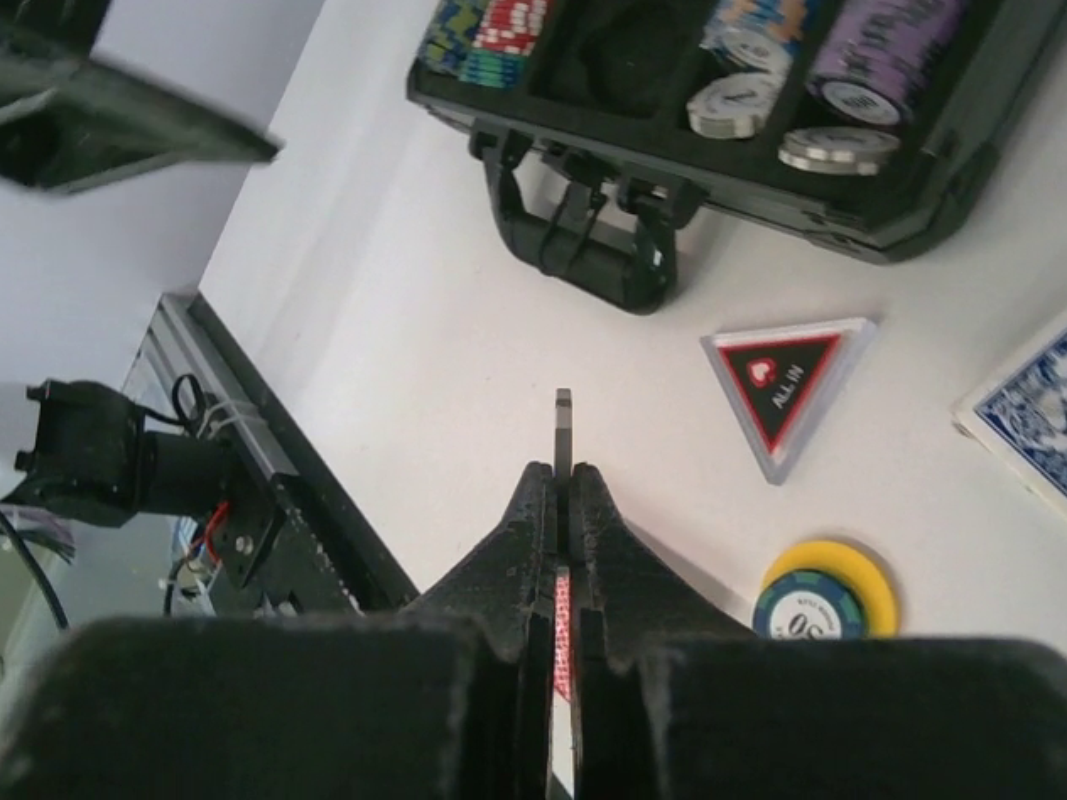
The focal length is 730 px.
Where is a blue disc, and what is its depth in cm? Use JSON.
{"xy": [807, 606], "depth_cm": 25.7}
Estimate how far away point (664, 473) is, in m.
0.322
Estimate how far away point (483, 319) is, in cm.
42.7
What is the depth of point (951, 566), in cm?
24.0
